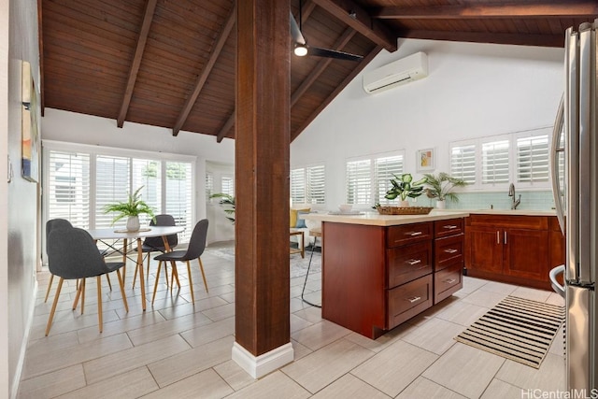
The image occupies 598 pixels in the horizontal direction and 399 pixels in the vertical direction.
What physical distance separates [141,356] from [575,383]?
227cm

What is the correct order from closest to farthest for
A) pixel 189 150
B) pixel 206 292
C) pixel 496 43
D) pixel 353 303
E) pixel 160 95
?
1. pixel 353 303
2. pixel 206 292
3. pixel 496 43
4. pixel 160 95
5. pixel 189 150

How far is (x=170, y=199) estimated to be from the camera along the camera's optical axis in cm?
599

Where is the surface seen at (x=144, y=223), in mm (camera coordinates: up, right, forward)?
(-469, -2988, 5488)

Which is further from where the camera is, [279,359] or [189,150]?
[189,150]

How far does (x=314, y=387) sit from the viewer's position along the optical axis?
1599 mm

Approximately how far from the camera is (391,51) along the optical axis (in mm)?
5273

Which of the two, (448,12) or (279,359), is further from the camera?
(448,12)

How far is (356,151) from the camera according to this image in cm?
585

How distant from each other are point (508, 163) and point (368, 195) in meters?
2.31

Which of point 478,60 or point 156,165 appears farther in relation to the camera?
point 156,165

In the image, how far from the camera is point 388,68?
5.15 meters

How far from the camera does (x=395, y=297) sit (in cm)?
213

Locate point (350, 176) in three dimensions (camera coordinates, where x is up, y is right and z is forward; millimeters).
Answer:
(491, 1089, 5965)

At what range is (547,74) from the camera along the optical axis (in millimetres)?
3607

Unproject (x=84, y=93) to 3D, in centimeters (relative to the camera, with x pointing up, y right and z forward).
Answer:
(176, -357, 473)

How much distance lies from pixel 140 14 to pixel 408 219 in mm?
4352

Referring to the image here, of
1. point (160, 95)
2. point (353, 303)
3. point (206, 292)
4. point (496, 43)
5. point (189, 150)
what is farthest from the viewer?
point (189, 150)

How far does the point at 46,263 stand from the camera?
14.8 feet

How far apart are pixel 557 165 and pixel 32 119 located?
3.17 m

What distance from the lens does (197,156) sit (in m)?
6.46

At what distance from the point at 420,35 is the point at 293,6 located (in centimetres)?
215

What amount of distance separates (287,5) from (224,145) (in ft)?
17.9
